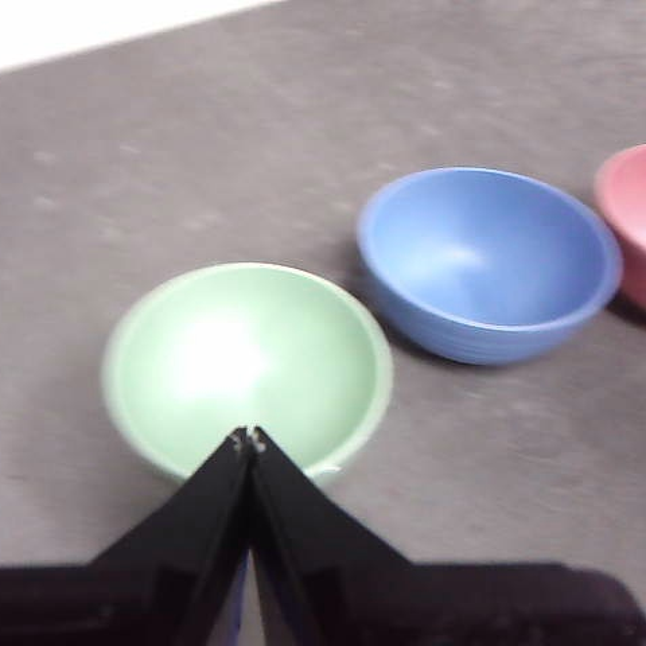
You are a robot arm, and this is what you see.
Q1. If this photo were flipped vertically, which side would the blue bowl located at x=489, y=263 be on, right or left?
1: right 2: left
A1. 1

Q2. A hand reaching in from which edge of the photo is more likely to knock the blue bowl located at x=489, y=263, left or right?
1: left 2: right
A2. 2

